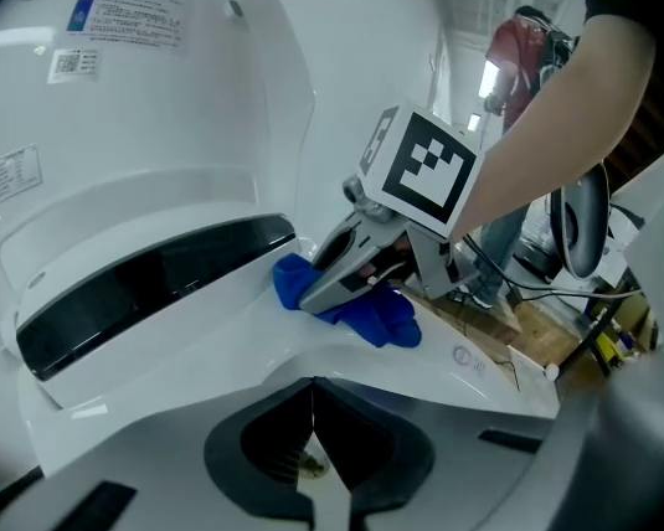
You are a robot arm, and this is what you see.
Query: Is the point at (473, 360) farther from the camera than the point at (181, 344)? Answer in JSON.
Result: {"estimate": true}
Query: Find the distance between the point at (204, 299) and the camera. (in inches) Answer in JSON.
Result: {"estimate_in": 5.2}
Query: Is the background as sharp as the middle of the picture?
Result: No, the background looks softer and less clear than the middle.
Query: Which sits closer to the camera, the point at (334, 249) or the spot @ (227, 338), in this frame? Answer in JSON.
Result: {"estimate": "spot @ (227, 338)"}
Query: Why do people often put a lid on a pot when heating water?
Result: A lid keeps the heat in, so the water boils sooner.
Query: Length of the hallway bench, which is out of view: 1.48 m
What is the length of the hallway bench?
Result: It is 1.48 m.
Query: Please tell me the depth of the point at (200, 192) as seen from the camera. (in inches) Answer in JSON.
Result: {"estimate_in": 7.7}
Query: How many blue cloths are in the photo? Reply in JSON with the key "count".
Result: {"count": 1}
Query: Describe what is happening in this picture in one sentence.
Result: Someone is using a grey hand-held gripper with a marker cube on it to hold a blue cloth against a glossy white fixture that looks like a toilet, while a person in a red top stands in the background.
